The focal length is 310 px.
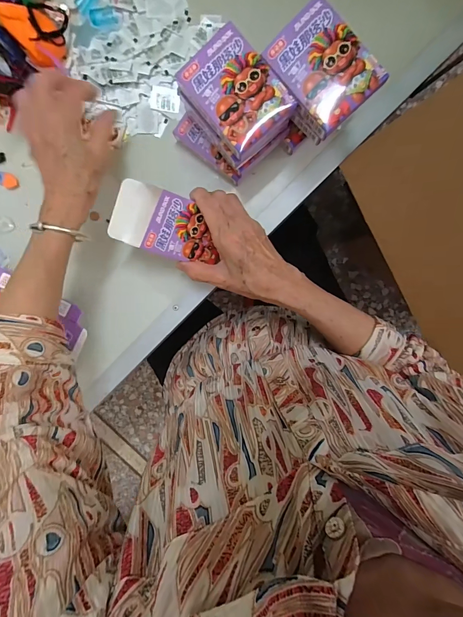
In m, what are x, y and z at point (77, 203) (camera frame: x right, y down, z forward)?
(-0.145, -0.099, 0.290)

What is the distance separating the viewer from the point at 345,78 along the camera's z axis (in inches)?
10.42

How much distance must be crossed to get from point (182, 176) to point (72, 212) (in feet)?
0.48

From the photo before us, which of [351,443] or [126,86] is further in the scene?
[126,86]

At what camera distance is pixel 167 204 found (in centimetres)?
30.7

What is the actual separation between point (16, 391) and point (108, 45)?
38.1cm

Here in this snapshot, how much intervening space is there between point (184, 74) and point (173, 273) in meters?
0.20

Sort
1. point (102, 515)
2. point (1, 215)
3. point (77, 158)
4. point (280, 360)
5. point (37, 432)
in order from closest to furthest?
point (102, 515)
point (37, 432)
point (77, 158)
point (280, 360)
point (1, 215)

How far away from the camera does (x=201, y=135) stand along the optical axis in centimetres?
34.5

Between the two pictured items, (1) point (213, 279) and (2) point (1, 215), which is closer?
(1) point (213, 279)

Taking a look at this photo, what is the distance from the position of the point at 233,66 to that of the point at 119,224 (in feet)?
0.59

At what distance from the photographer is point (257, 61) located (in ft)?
0.89

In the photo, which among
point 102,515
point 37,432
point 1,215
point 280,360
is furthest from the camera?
point 1,215

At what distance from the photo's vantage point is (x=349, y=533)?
177mm

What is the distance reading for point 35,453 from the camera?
23.7 centimetres

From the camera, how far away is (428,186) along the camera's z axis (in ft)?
1.26

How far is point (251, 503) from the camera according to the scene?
0.22m

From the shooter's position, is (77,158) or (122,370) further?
(122,370)

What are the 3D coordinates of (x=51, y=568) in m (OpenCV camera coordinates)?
(-0.107, 0.155, 0.185)

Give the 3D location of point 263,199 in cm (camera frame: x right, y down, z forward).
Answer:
(3.9, -13.2, 37.5)

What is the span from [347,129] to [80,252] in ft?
1.16

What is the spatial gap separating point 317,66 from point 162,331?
0.32 metres

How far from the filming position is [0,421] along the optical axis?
0.25 meters
